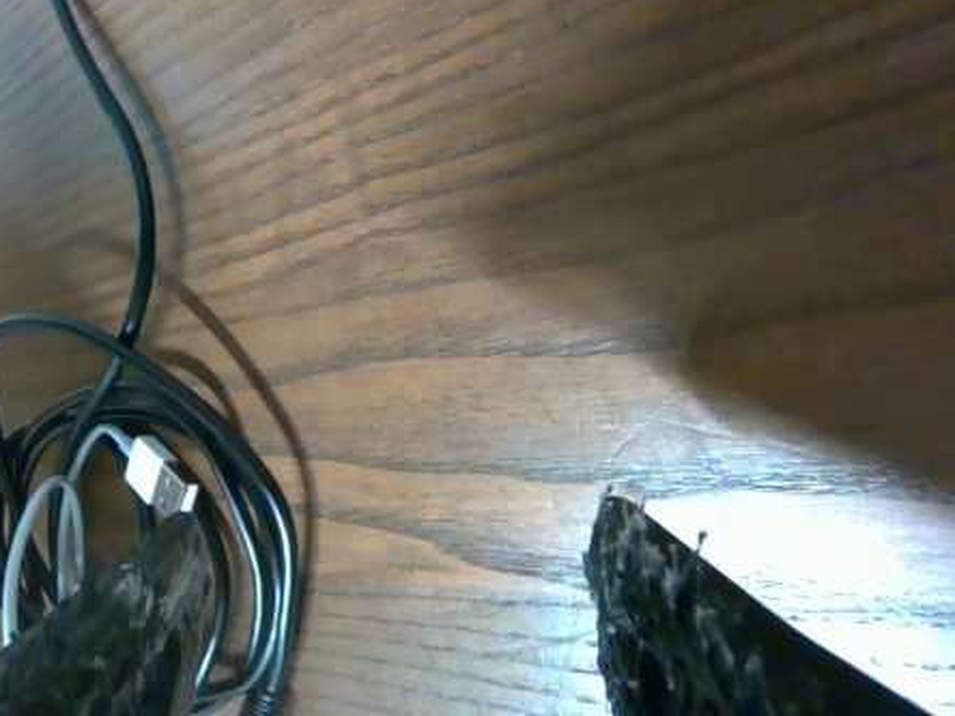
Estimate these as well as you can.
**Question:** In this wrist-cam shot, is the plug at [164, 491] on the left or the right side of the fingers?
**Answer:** left

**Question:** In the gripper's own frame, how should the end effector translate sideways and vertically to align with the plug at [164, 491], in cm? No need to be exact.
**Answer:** left 6 centimetres and down 5 centimetres

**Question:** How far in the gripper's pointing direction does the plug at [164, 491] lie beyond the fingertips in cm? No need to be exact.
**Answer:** 8 centimetres

